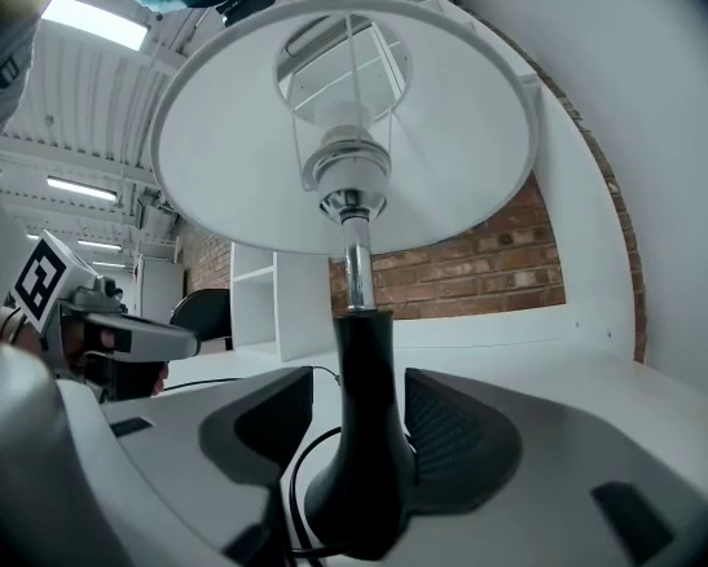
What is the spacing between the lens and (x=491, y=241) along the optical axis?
1.595ft

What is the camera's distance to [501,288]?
0.469m

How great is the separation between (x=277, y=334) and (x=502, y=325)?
0.564 m

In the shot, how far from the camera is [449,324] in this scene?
1.568 feet

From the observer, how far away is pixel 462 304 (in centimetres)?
52.5

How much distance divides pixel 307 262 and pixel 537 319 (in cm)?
64.8

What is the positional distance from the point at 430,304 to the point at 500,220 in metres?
0.329

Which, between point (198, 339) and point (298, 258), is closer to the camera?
point (198, 339)

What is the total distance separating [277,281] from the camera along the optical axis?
0.496m

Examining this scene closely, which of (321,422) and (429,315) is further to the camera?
(429,315)

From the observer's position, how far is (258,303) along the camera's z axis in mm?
700

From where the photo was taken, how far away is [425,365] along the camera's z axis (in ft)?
1.203

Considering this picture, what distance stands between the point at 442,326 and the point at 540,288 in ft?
0.988

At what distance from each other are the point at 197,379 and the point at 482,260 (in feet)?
2.537

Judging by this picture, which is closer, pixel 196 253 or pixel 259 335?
pixel 259 335

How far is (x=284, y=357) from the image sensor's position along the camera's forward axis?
0.475 metres

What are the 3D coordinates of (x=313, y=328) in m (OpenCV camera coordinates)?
(-0.123, 0.137, 0.588)

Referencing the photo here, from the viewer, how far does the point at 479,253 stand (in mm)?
504

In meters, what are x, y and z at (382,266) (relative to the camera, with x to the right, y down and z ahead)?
(0.099, -0.060, 0.669)

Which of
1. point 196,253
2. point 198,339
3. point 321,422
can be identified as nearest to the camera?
point 198,339

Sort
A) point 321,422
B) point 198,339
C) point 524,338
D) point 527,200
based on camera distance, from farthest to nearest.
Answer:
point 527,200
point 524,338
point 321,422
point 198,339

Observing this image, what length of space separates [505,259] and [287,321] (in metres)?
0.626

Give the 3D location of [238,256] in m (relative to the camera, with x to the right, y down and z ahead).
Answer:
(-0.423, -0.095, 0.658)
